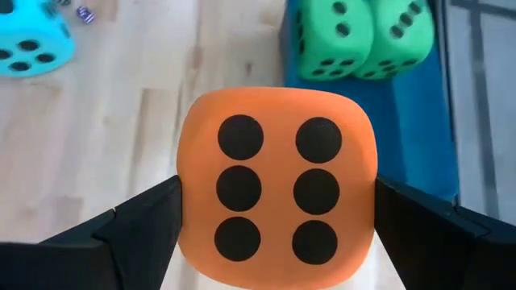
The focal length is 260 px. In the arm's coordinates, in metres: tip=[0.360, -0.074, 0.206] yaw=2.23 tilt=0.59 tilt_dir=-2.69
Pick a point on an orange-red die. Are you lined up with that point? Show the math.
Orange-red die: pixel (278, 163)
Spot straight below the gripper: (281, 187)
Error right in the image: about -0.004 m
Error up in the image: about 0.008 m
Image right, in the arm's axes = (cos(yaw), sin(yaw)) = (cos(2.23), sin(2.23)) = (-0.612, 0.790)
Image up, in the arm's axes = (-sin(yaw), cos(yaw)) = (-0.790, -0.612)
Move = error right * image right + error up * image up = -0.004 * (-0.612, 0.790) + 0.008 * (-0.790, -0.612) = (-0.004, -0.008) m
New position = tip + move = (0.360, -0.074) + (-0.004, -0.008) = (0.356, -0.082) m
Distance to move = sqrt((-0.004)^2 + (-0.008)^2) = 0.009 m
Lined up (within 0.02 m)? 0.009 < 0.02, so yes
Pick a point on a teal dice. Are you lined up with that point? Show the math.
Teal dice: pixel (364, 39)
Spot straight below the gripper: (281, 187)
Error right in the image: about 0.127 m
Error up in the image: about 0.171 m
Image right, in the arm's axes = (cos(yaw), sin(yaw)) = (cos(2.23), sin(2.23)) = (-0.612, 0.790)
Image up, in the arm's axes = (-sin(yaw), cos(yaw)) = (-0.790, -0.612)
Move = error right * image right + error up * image up = 0.127 * (-0.612, 0.790) + 0.171 * (-0.790, -0.612) = (-0.213, -0.004) m
New position = tip + move = (0.360, -0.074) + (-0.213, -0.004) = (0.147, -0.078) m
Distance to move = sqrt((-0.213)^2 + (-0.004)^2) = 0.213 m
Lined up (within 0.02 m)? 0.213 >= 0.02, so no
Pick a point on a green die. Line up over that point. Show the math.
Green die: pixel (334, 21)
Spot straight below the gripper: (281, 187)
Error right in the image: about 0.092 m
Error up in the image: about 0.187 m
Image right, in the arm's axes = (cos(yaw), sin(yaw)) = (cos(2.23), sin(2.23)) = (-0.612, 0.790)
Image up, in the arm's axes = (-sin(yaw), cos(yaw)) = (-0.790, -0.612)
Move = error right * image right + error up * image up = 0.092 * (-0.612, 0.790) + 0.187 * (-0.790, -0.612) = (-0.204, -0.042) m
New position = tip + move = (0.360, -0.074) + (-0.204, -0.042) = (0.156, -0.116) m
Distance to move = sqrt((-0.204)^2 + (-0.042)^2) = 0.208 m
Lined up to begin with (within 0.02 m)? 0.208 >= 0.02, so no
